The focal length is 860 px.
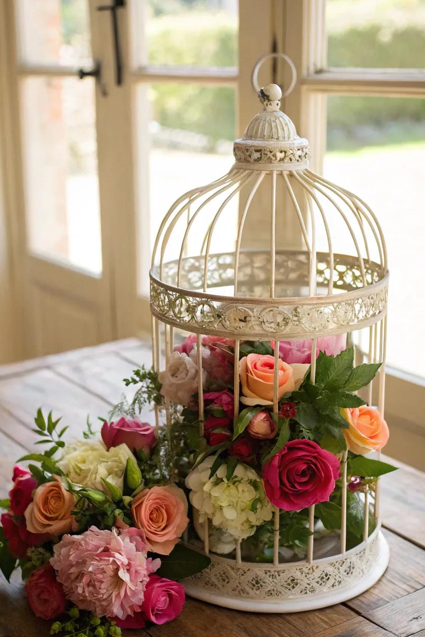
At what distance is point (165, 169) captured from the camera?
2442 mm

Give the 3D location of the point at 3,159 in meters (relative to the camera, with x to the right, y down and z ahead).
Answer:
(-0.77, -0.59, 3.17)

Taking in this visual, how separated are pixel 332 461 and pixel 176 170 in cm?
156

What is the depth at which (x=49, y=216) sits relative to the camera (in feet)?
10.1

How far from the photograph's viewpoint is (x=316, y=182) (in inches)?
45.3

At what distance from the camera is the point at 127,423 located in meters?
1.16

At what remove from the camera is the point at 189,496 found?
3.57 ft

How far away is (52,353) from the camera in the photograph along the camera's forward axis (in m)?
3.15

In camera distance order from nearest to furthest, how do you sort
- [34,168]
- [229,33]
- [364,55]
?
[364,55]
[229,33]
[34,168]

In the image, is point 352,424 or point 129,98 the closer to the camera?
point 352,424

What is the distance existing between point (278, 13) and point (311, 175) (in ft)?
2.88

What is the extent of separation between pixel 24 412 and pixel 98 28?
4.27 ft

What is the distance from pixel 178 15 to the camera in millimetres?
2265

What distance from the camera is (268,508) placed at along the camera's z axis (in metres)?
1.03

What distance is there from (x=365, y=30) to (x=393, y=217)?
38cm

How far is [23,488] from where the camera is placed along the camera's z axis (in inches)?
43.8

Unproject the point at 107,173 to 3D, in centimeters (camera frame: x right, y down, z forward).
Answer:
(-32, -44, 259)

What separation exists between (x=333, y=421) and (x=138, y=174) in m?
1.59

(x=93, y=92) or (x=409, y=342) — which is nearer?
(x=409, y=342)

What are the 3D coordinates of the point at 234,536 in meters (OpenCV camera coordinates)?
(0.03, 0.27, 1.05)

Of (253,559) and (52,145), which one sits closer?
(253,559)

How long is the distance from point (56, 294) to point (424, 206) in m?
1.64

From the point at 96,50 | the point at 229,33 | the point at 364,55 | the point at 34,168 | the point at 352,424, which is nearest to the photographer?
the point at 352,424
